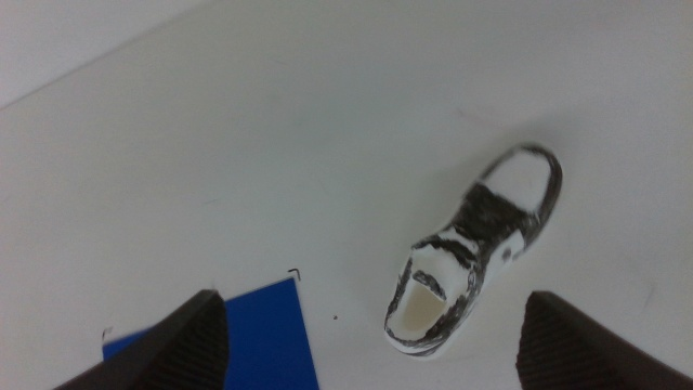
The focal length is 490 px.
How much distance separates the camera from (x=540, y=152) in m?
0.336

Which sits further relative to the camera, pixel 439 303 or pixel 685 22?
pixel 685 22

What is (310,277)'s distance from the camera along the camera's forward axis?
40.1 cm

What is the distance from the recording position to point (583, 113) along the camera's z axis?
0.348 meters

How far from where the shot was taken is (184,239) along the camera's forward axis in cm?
45.1

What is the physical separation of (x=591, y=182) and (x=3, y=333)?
570 millimetres

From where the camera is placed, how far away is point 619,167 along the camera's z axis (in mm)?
330

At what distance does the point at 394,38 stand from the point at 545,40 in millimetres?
121

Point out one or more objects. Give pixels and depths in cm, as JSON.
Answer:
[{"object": "shoe", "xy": [471, 255], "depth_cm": 29.3}]

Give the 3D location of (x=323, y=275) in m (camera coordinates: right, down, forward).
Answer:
(-0.019, 0.066, 0.397)

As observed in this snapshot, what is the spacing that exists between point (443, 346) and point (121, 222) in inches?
12.69

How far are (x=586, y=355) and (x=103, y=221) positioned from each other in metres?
0.485

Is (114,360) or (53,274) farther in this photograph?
(53,274)

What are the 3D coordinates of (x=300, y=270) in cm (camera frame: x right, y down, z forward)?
(-3.8, 6.3, 40.6)

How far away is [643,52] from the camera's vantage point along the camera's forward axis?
1.125 feet

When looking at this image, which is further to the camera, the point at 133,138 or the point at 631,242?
the point at 133,138

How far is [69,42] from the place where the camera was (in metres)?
0.486

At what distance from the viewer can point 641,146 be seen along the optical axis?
32.9cm
